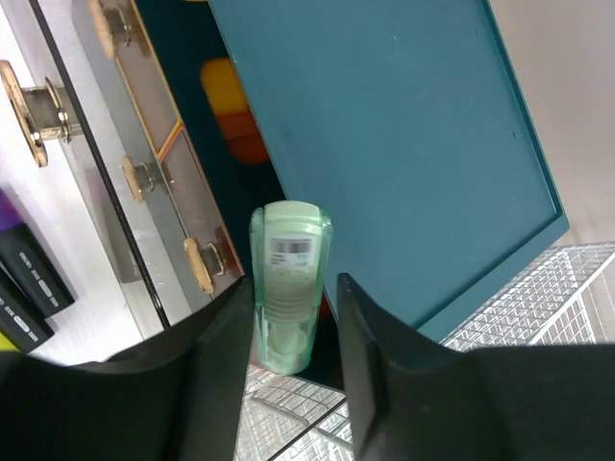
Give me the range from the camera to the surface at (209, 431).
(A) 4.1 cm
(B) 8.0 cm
(B)
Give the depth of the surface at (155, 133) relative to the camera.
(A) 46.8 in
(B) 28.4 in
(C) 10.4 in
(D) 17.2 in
(C)
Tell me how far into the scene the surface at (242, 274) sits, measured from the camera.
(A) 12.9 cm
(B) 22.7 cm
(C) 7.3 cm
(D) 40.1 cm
(B)
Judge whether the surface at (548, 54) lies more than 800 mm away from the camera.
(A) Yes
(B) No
(B)
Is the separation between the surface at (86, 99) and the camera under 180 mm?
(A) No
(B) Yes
(A)
